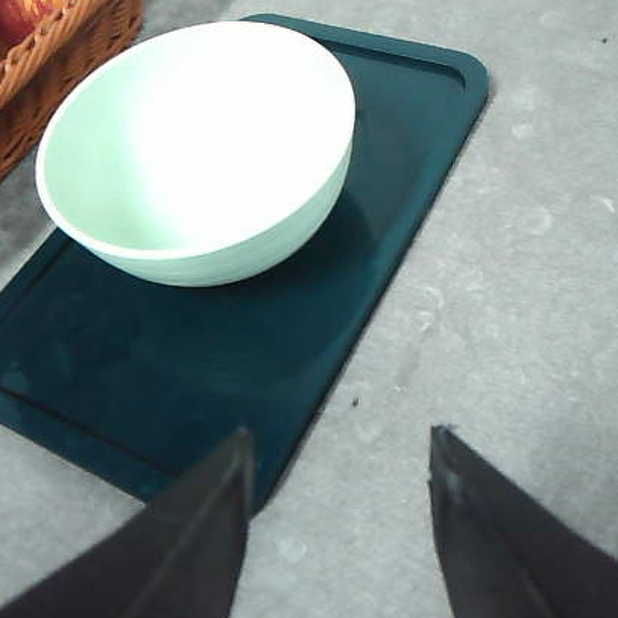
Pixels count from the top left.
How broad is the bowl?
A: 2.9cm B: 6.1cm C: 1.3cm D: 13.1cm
D

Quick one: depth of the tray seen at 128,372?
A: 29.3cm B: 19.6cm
A

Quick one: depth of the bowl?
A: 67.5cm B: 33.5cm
B

